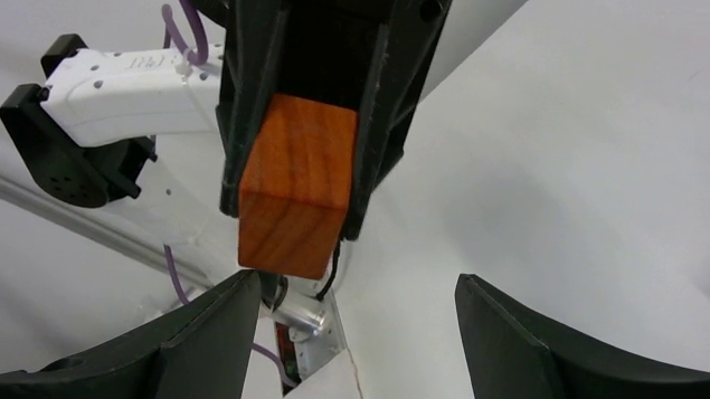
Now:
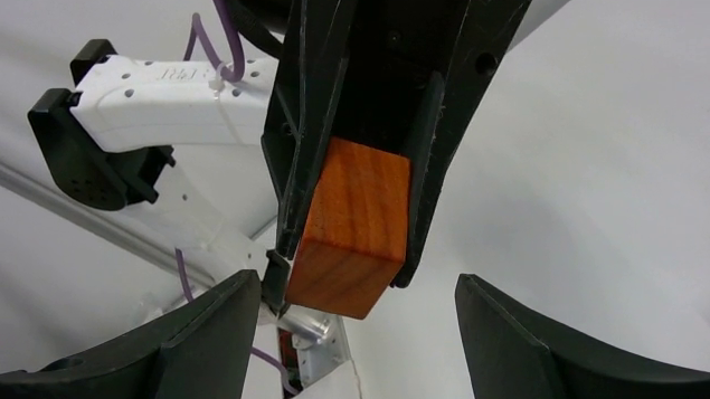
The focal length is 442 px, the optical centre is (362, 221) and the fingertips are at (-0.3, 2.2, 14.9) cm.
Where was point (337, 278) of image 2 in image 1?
[284, 233]
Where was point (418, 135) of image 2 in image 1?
[365, 88]
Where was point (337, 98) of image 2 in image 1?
[276, 52]
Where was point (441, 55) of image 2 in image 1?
[386, 7]
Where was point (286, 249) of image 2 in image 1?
[229, 207]
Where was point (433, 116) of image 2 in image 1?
[376, 65]
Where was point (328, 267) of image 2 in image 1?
[271, 221]
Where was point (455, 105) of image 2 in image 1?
[400, 52]
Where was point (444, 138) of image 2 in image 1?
[389, 86]
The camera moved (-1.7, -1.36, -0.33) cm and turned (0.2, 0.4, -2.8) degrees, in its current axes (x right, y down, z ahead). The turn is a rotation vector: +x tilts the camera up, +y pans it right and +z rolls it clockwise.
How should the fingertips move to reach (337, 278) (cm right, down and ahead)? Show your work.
In image 1: (284, 233)
Lens distortion: small
Without the rotation = (284, 233) rotated by (-0.2, -0.4, 2.8) degrees = (280, 231)
Disparity in x = 280 − 337 = -57 px
Pixels from centre = 280 − 362 = -82 px
Depth = (focal length × move right − pixels from centre × move ahead) / disparity = (442 × (-1.7) − (-82) × (-0.33)) / (-57) = (-751.4 − 27.06) / (-57) = -778.46 / (-57) = 13.7 cm
Right of the camera = (x − centre x) × depth / focal length = (337 − 362) × 13.7 / 442 = -0.8 cm
Down from the camera = (y − centre y) × depth / focal length = (278 − 221) × 13.7 / 442 = 1.8 cm
From the fingertips = (right, down, depth) − fingertips = (-0.8, 1.8, 13.7) − (-0.3, 2.2, 14.9) = (-0.5, -0.4, -1.2) cm
Would closing now pinch that exact spot? maybe
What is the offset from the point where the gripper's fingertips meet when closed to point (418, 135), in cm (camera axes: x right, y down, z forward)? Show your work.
In image 1: (365, 88)
Lens distortion: small
Without the rotation = (365, 88) rotated by (-0.2, -0.4, 2.8) degrees = (368, 90)
Disparity in x = 368 − 418 = -50 px
Pixels from centre = 368 − 362 = 6 px
Depth = (focal length × move right − pixels from centre × move ahead) / disparity = (442 × (-1.7) − 6 × (-0.33)) / (-50) = (-751.4 − (-1.98)) / (-50) = -749.42 / (-50) = 15.0 cm
Right of the camera = (x − centre x) × depth / focal length = (418 − 362) × 15.0 / 442 = 1.9 cm
Down from the camera = (y − centre y) × depth / focal length = (135 − 221) × 15.0 / 442 = -2.9 cm
From the fingertips = (right, down, depth) − fingertips = (1.9, -2.9, 15.0) − (-0.3, 2.2, 14.9) = (2.2, -5.1, 0.1) cm
Would closing now pinch that exact spot? no
